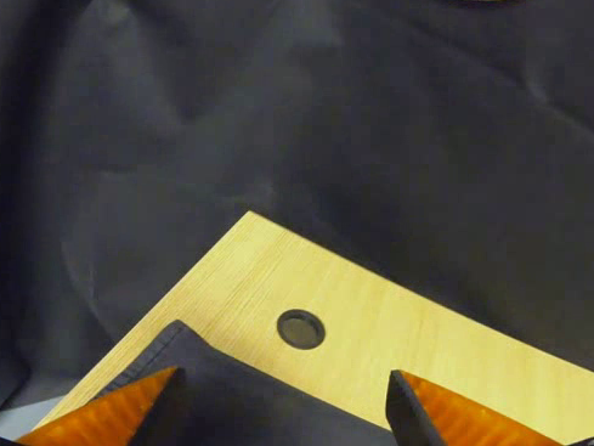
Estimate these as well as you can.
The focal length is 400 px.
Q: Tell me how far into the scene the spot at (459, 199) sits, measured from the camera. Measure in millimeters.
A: 428 millimeters.
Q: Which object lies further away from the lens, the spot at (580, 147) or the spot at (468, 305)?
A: The spot at (468, 305).
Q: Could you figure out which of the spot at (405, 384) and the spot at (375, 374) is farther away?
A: The spot at (375, 374).
